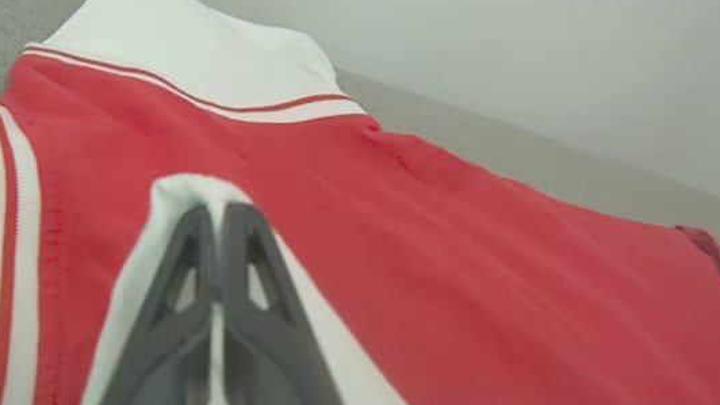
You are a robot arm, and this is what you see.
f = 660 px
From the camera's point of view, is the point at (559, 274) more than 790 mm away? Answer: no
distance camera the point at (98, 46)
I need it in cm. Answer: 25.1
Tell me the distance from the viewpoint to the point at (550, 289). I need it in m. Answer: 0.322
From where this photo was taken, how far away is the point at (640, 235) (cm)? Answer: 42.6
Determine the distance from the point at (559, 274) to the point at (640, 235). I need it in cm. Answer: 11.6
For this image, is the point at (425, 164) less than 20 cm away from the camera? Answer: no
